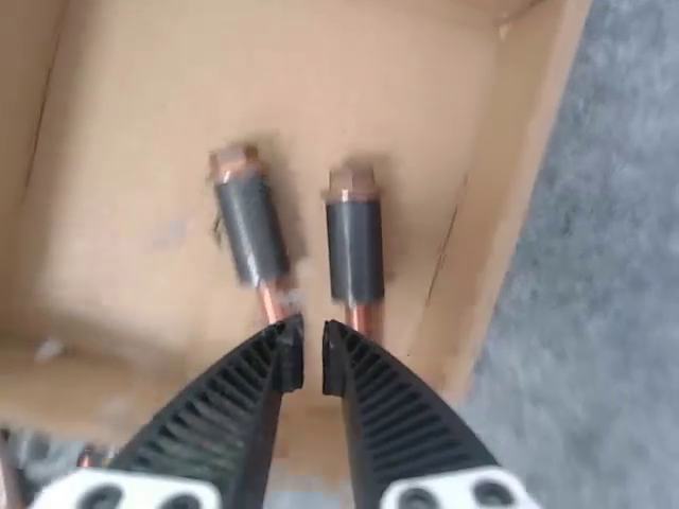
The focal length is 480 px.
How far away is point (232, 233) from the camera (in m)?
0.159

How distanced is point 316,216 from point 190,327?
61 mm

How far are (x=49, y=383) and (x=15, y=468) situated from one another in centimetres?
5.2

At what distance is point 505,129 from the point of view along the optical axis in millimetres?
153

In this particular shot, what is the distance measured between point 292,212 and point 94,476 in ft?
0.362

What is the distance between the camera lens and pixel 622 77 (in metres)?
0.167

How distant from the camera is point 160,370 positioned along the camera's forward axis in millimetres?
176

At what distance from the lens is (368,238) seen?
16.2cm

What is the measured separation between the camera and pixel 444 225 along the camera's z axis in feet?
0.570

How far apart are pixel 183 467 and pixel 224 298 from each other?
3.83 inches

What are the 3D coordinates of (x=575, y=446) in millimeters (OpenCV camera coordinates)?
(86, 73, 182)

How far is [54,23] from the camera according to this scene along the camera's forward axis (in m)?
0.157

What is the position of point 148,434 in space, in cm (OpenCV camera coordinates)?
(-3.6, 3.2, 8.7)

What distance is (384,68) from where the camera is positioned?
166 mm

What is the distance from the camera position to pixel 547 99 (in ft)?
0.456

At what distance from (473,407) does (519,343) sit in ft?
0.097

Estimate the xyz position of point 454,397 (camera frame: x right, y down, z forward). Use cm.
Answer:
(3.3, 4.5, 15.2)

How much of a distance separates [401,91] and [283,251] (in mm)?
69
